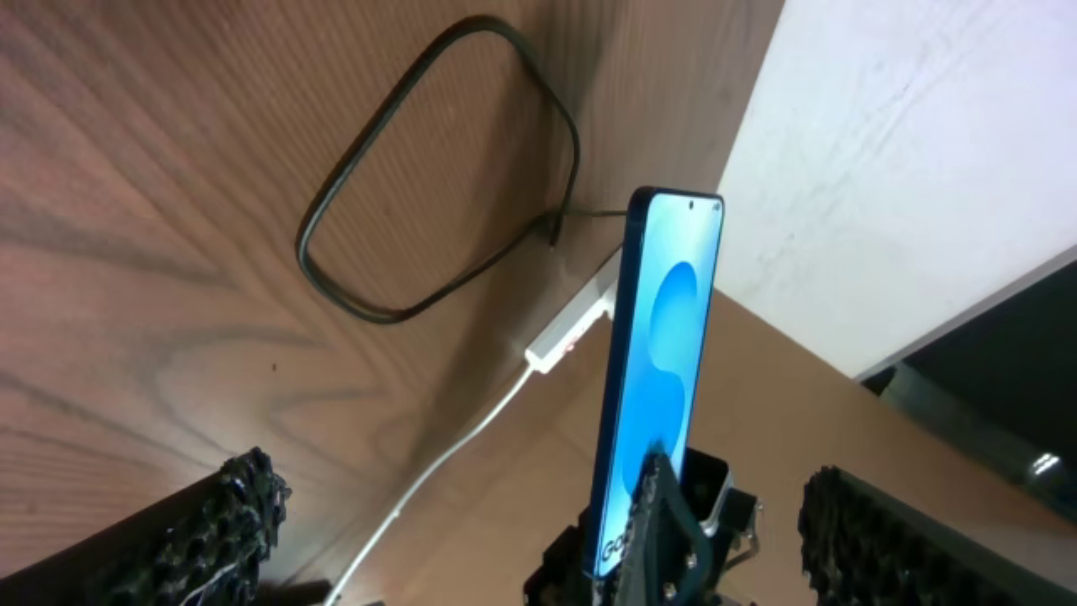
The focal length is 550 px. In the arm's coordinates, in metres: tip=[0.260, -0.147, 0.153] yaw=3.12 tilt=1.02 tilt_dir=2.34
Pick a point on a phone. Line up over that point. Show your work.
Phone: at (675, 217)
Spot straight below the gripper: (73, 68)
Gap right in the picture ≈ 0.114 m
Gap up in the picture ≈ -0.067 m
Picture right, in the arm's axes = (cos(yaw), sin(yaw)) = (cos(3.12), sin(3.12)) = (-1.000, 0.022)
Picture up, in the arm's axes = (-sin(yaw), cos(yaw)) = (-0.022, -1.000)
Move = gap right × picture right + gap up × picture up = 0.114 × (-1.000, 0.022) + (-0.067) × (-0.022, -1.000) = (-0.113, 0.070) m
Goal = tip + move = (0.260, -0.147) + (-0.113, 0.070) = (0.147, -0.077) m
Length of the move = √((-0.113)² + 0.070²) = 0.133 m
Lined up before moving (within 0.02 m)? 0.133 ≥ 0.02, so no
